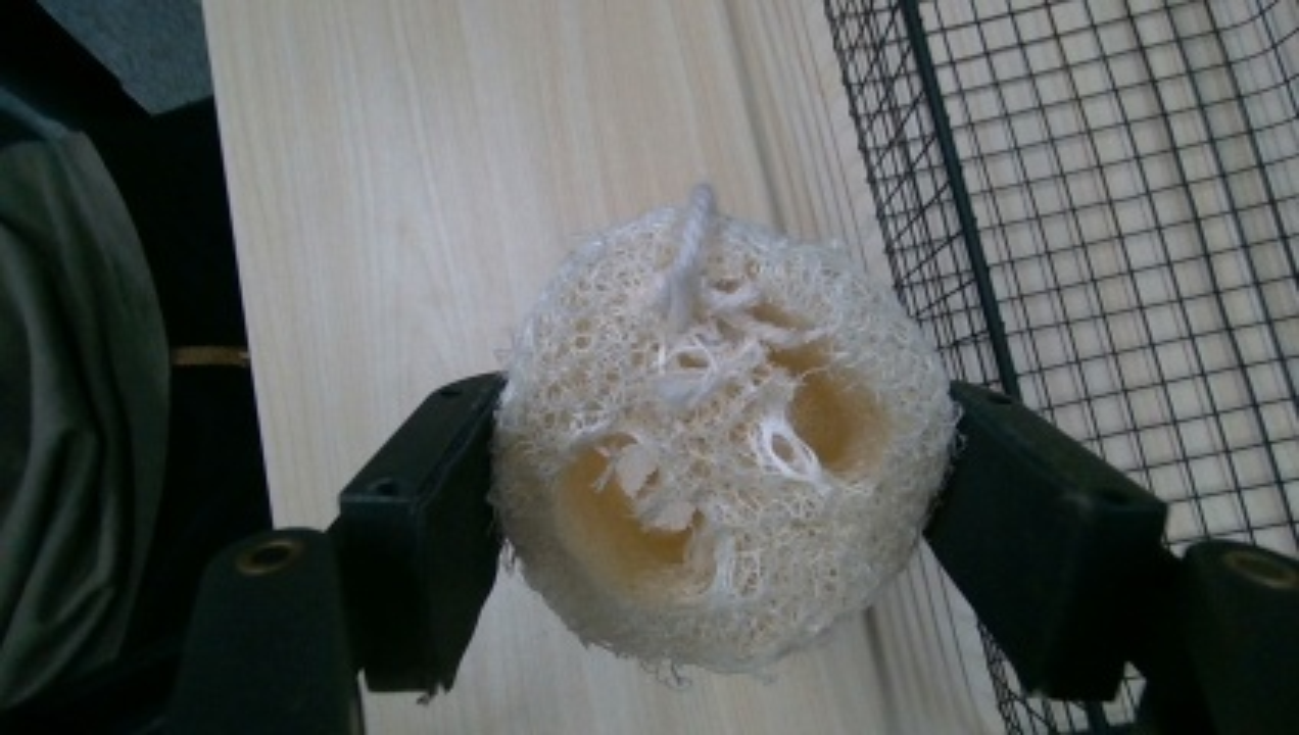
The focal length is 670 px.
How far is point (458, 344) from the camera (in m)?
0.25
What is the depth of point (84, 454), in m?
0.32
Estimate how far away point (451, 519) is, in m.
0.07
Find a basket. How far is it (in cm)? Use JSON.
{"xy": [1079, 130], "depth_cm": 23.7}
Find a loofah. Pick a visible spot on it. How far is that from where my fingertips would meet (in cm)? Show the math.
Where the fingertips would meet: pixel (701, 406), depth ≈ 11.2 cm
Loofah: pixel (727, 414), depth ≈ 8.0 cm
Ahead = object depth - fingertip depth = 8.0 - 11.2 = -3.2 cm
Right of the fingertips ≈ 0.1 cm
Down from the fingertips ≈ -0.1 cm
Distance = √(ahead² + right² + down²) = √((-3.2)² + 0.1² + (-0.1)²) = 3.2 cm
